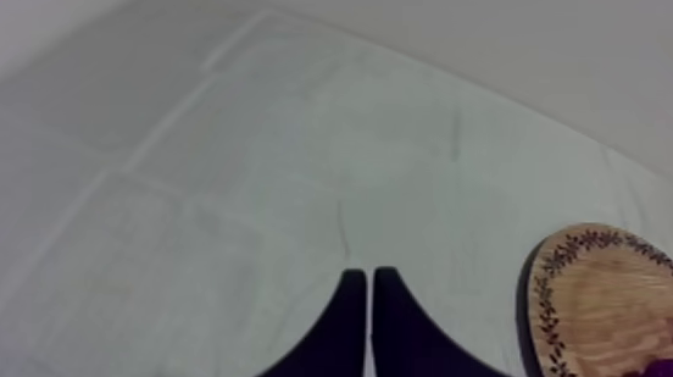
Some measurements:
Answer this for the image: the spot at pixel (459, 168) closer to the camera than the spot at pixel (112, 330)?
no
round wooden board visible?
yes
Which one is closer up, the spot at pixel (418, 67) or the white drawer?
I can't tell, because I don't see any white drawer.
How much distance separates the camera from the spot at pixel (615, 14)?
Somewhere near 52.1 centimetres.
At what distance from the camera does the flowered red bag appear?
I don't see the flowered red bag anywhere in the frame.
